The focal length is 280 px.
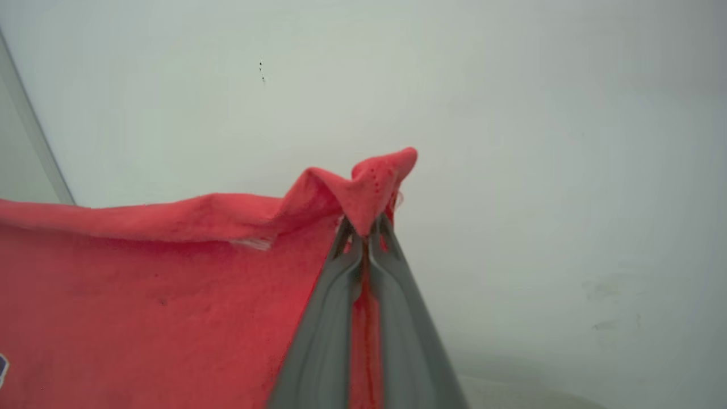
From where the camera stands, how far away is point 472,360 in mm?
616

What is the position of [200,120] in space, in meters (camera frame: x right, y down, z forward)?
(-0.346, -0.175, 0.588)

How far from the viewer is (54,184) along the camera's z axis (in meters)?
0.761

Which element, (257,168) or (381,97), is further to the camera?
(257,168)

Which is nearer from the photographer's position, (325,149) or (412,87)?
(412,87)

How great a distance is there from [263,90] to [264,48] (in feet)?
0.238

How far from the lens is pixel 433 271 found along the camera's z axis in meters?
0.565

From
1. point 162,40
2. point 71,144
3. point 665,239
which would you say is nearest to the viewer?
point 665,239

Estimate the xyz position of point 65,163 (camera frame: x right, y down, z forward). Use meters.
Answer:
(-0.821, -0.109, 0.733)

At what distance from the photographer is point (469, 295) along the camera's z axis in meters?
0.564

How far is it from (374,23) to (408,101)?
0.453 feet

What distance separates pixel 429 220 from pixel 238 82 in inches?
18.07

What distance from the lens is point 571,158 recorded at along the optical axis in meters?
0.440

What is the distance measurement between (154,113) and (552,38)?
2.547 ft

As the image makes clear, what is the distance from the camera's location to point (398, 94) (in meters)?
0.478

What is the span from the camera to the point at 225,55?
0.530 metres

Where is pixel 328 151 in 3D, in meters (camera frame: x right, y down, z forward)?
(-0.067, -0.099, 0.540)

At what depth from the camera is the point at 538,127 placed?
438 millimetres

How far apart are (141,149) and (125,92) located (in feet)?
0.423

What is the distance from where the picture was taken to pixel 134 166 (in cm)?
67.7

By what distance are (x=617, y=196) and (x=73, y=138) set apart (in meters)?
1.210

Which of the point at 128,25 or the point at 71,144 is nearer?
the point at 128,25

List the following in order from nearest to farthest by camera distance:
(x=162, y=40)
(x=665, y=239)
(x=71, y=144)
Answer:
(x=665, y=239) < (x=162, y=40) < (x=71, y=144)
